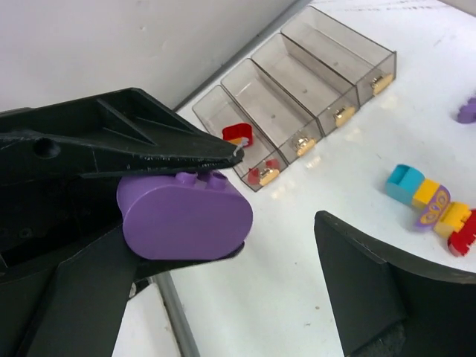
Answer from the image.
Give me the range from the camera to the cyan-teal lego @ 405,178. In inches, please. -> 15.0
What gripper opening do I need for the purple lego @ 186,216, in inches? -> 2.4
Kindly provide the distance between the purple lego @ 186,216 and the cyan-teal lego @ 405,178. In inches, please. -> 13.7
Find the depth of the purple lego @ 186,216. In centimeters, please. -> 12.9
